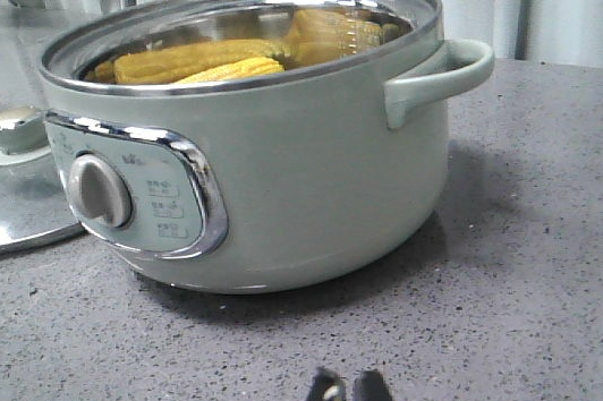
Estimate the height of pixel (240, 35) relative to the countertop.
10.3 centimeters

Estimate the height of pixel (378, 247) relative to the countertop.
2.8 centimeters

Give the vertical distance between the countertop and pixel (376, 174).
7.5 centimeters

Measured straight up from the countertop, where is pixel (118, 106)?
12.5 centimeters

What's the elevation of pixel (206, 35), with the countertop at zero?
10.8 centimeters

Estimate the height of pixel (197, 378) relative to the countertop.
0.0 centimeters

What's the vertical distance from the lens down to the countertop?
21.1 centimeters

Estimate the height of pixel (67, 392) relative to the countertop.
0.0 centimeters

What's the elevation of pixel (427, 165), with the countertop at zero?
6.1 centimeters

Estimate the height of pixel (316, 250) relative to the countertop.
4.2 centimeters

